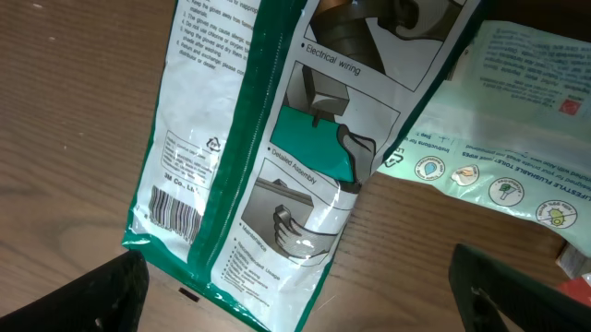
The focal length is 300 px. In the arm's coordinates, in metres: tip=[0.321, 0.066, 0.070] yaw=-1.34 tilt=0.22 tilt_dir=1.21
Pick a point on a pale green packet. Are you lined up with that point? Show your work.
Pale green packet: pixel (517, 184)
Going straight down, the gripper lands at: (310, 213)
Error right in the picture ≈ 0.089 m
Error up in the picture ≈ 0.014 m
Picture right, in the arm's axes = (cos(yaw), sin(yaw)) = (cos(-1.34), sin(-1.34)) = (0.229, -0.973)
Picture up, in the arm's axes = (-sin(yaw), cos(yaw)) = (0.973, 0.229)
Move = error right × picture right + error up × picture up = 0.089 × (0.229, -0.973) + 0.014 × (0.973, 0.229) = (0.034, -0.083) m
Goal = tip + move = (0.321, 0.066) + (0.034, -0.083) = (0.355, -0.017) m
Distance to move = √(0.034² + (-0.083)²) = 0.090 m
Lined up (within 0.02 m)? 0.090 ≥ 0.02, so no
